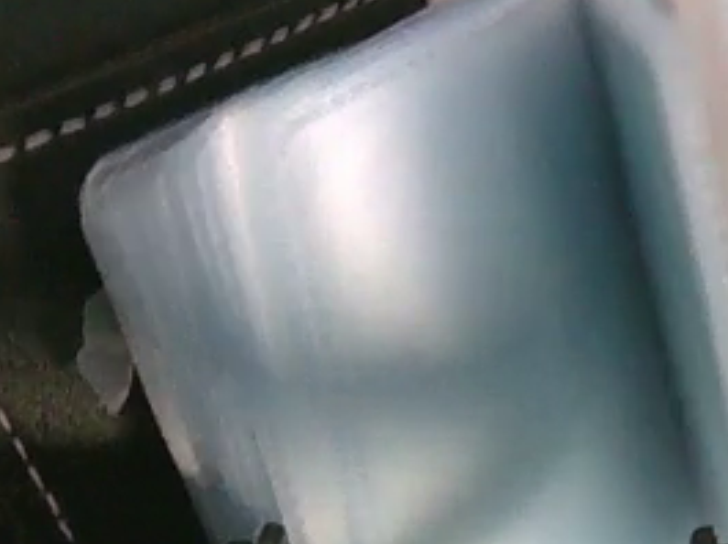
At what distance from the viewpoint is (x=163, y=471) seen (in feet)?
0.349

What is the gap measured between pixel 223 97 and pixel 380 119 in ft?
0.064

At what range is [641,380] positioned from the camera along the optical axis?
0.121m

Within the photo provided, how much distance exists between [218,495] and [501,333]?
0.100 feet

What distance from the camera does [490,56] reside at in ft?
0.331

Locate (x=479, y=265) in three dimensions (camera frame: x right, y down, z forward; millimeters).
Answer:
(11, -1, 103)

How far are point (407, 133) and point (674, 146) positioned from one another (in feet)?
0.112

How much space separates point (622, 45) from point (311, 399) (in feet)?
0.162

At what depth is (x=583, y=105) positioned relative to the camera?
111mm

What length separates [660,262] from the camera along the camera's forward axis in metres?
0.119

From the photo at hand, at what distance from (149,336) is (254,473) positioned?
0.58 inches

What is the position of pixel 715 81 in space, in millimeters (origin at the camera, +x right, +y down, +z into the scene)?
(44, -24, 131)

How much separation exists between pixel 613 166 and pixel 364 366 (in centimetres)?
3.9

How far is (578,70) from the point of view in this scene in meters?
0.110

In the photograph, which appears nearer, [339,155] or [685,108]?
[339,155]

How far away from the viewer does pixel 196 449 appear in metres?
0.096

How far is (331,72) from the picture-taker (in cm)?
9.1

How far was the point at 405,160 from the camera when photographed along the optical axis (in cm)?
9.5

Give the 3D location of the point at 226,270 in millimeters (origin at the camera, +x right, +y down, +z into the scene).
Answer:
(-11, 0, 88)

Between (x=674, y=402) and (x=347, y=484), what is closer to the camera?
(x=347, y=484)
